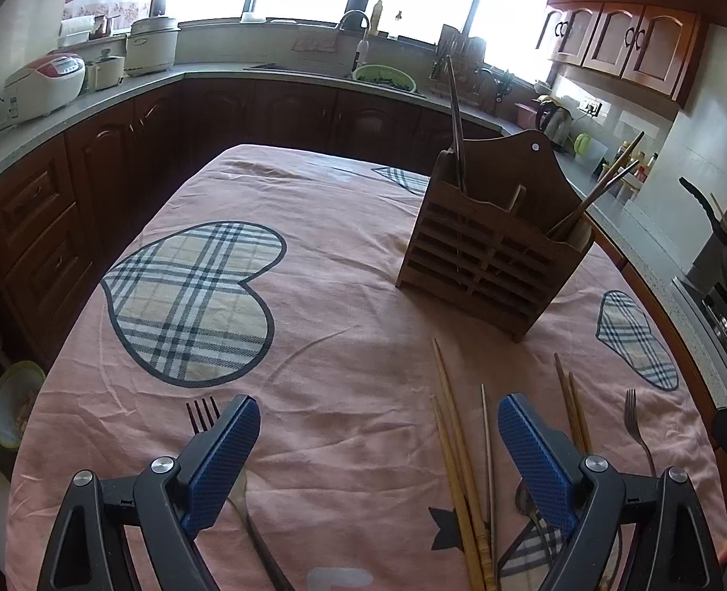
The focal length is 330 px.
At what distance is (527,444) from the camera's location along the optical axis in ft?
0.279

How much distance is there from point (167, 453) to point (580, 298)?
52.2cm

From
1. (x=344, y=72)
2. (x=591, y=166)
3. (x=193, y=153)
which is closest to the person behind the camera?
(x=591, y=166)

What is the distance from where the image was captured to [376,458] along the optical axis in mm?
204

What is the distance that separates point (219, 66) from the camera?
1158mm

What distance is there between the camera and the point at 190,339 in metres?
0.235

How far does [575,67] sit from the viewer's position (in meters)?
1.086

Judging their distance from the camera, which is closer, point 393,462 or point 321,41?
point 393,462

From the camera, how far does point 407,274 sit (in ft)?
1.082

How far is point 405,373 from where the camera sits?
0.857ft

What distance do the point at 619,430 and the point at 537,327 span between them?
15.9cm

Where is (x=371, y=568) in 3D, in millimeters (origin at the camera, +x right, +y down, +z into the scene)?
(3, 164, 147)

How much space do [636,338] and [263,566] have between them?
21.67 inches

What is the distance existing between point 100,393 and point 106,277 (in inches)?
5.48

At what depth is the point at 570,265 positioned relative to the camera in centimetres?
25.2

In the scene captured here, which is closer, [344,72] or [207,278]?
[207,278]

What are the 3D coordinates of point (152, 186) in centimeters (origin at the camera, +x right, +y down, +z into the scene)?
(-88.8, -46.1, 111.2)

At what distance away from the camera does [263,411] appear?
0.211 meters

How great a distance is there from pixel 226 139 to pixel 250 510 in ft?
4.837

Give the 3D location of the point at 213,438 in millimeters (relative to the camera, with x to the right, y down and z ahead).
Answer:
(-44, 41, 82)

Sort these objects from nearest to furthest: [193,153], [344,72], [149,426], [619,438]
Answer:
[149,426] < [619,438] < [193,153] < [344,72]

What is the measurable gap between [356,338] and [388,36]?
1832mm
